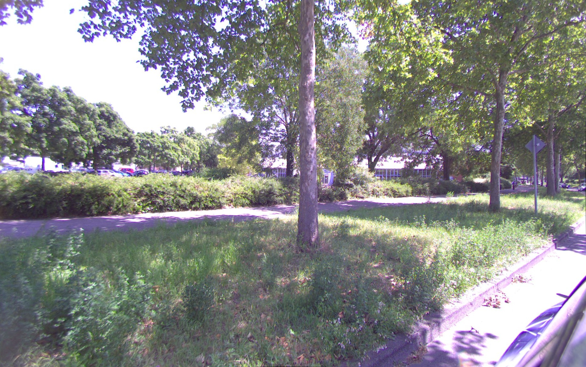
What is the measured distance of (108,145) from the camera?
39433 mm

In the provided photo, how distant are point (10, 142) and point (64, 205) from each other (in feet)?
63.3

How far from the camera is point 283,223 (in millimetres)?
8601

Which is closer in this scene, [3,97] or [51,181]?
[51,181]

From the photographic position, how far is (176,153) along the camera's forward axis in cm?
5604

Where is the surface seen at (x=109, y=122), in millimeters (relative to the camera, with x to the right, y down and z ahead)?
(-21829, -6725, 36871)

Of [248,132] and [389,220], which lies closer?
[389,220]

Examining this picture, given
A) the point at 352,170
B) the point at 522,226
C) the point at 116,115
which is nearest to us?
the point at 522,226

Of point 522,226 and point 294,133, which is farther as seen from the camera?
point 294,133

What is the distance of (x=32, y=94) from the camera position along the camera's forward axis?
87.5 ft

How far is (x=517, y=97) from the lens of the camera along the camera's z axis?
1668cm

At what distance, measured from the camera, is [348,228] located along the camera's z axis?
7.55 m

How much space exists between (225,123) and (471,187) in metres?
27.9

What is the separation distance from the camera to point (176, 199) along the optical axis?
11.3 m

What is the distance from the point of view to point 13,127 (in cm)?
2333

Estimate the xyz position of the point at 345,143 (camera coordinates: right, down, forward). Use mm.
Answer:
(3260, -2047, 17658)

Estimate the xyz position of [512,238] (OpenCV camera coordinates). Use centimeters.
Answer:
(467, 117, 632)

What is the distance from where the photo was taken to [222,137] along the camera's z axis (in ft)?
66.6

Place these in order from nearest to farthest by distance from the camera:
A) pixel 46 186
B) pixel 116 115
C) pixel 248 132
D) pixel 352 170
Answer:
1. pixel 46 186
2. pixel 248 132
3. pixel 352 170
4. pixel 116 115

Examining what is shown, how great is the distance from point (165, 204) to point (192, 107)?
16.3ft

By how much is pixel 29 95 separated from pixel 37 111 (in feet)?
7.91

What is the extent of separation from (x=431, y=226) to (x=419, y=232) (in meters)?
0.83

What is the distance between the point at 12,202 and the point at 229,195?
275 inches
